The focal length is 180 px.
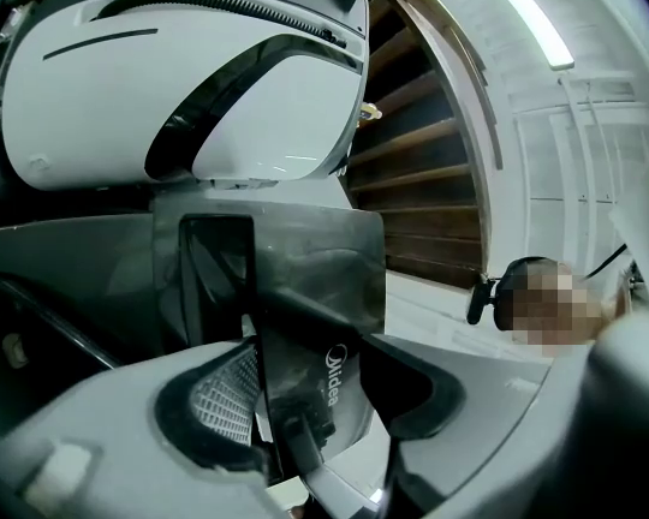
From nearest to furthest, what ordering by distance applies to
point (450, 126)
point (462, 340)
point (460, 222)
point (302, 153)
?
1. point (302, 153)
2. point (450, 126)
3. point (460, 222)
4. point (462, 340)

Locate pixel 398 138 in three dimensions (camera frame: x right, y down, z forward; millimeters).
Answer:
(519, -814, 1060)

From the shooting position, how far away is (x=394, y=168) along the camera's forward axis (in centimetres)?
129.6

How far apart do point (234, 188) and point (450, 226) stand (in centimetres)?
162.6

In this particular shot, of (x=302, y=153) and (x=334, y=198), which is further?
(x=334, y=198)

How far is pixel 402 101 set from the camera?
0.898 meters

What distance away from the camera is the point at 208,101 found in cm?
21.0

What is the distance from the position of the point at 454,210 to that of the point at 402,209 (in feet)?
1.393

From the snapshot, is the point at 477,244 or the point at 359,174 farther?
the point at 359,174

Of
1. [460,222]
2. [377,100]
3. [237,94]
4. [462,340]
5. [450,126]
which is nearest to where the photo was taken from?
[237,94]

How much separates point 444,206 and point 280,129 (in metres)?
1.263

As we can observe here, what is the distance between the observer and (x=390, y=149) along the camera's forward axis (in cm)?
123.2

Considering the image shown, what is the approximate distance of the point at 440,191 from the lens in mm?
1157

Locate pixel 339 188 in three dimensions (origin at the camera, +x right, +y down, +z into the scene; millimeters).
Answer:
(163, -742, 1806)

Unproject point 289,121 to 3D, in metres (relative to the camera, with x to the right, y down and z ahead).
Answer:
(-0.067, -0.279, 0.307)

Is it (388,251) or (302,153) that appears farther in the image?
(388,251)

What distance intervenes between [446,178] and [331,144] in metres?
1.148

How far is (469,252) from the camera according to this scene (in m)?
1.273

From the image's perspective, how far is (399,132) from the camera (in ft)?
3.409

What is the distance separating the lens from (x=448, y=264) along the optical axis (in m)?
1.434

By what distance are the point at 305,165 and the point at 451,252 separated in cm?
150.6

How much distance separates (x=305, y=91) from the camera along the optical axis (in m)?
0.279

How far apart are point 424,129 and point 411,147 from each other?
0.248m
